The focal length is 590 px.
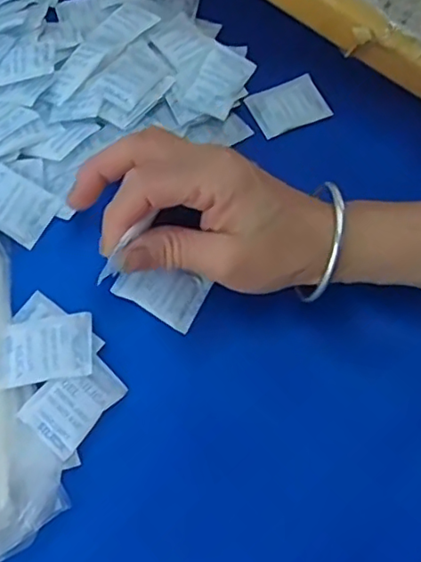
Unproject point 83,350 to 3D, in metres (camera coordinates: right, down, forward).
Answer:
(-0.064, 0.035, 0.300)

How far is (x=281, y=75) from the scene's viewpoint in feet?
1.235

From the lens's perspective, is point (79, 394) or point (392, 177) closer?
point (79, 394)

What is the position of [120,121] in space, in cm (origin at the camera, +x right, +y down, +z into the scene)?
(-5.2, -9.2, 33.2)

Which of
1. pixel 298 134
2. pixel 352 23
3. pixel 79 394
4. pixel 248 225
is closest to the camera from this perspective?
pixel 248 225

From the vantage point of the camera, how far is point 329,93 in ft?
1.214

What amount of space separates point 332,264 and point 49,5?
26.5 centimetres

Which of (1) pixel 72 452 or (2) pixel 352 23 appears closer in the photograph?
(1) pixel 72 452

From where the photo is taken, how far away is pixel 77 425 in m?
0.293

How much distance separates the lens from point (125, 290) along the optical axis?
0.314 metres

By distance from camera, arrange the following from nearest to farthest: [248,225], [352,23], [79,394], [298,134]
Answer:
[248,225] → [79,394] → [352,23] → [298,134]

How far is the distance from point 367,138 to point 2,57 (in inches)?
9.00

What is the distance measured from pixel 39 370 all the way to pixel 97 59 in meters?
0.178

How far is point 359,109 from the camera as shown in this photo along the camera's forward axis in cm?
36.8

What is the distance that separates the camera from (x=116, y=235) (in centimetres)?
27.0

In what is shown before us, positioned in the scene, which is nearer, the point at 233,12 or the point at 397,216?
the point at 397,216

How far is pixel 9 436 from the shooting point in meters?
0.285

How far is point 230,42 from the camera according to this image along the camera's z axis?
377 millimetres

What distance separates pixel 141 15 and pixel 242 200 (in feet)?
0.593

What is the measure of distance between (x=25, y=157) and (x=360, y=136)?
0.206 meters

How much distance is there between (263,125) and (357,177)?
0.226ft

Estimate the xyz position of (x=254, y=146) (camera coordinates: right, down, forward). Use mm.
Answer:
(27, -84, 366)

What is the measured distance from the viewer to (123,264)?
0.275 meters
